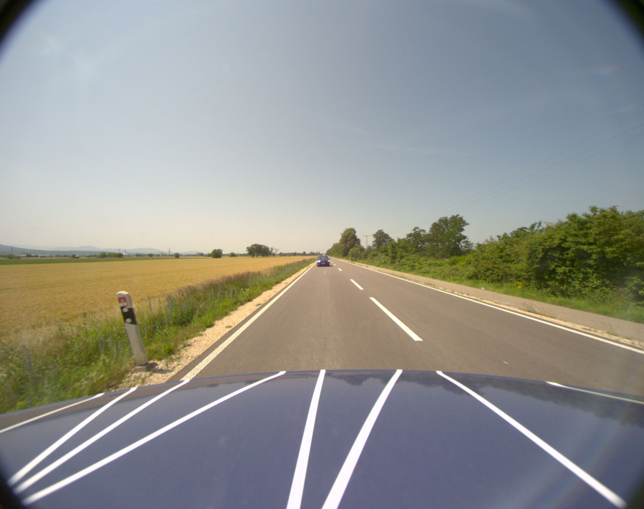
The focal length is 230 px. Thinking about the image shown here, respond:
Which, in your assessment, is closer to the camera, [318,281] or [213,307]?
[213,307]

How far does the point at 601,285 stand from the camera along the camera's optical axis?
26.1ft

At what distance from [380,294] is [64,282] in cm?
2599

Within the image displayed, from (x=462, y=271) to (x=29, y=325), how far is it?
71.9 ft

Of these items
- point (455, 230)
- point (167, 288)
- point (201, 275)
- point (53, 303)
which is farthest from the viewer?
point (455, 230)

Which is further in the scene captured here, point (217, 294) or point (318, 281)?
point (318, 281)

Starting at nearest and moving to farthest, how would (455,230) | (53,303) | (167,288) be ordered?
1. (53,303)
2. (167,288)
3. (455,230)

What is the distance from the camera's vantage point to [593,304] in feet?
25.3

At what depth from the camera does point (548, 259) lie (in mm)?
9247

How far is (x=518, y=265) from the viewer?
12.7 meters

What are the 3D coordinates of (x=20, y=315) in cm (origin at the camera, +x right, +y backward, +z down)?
(-1111, -831, 214)

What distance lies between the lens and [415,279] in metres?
16.8

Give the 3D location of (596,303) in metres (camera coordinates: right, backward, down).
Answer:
(9.29, -7.68, 1.57)

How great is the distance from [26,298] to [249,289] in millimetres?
12022

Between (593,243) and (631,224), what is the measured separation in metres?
1.08

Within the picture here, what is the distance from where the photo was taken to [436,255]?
195 ft

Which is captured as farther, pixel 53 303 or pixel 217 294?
pixel 53 303

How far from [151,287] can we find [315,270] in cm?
1440

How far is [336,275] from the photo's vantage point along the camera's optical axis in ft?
57.5

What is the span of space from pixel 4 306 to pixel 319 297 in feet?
45.9

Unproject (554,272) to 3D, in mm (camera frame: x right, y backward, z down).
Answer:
(9746, -9531, 631)

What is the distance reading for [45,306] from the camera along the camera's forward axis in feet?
31.7

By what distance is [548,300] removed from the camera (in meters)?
9.05
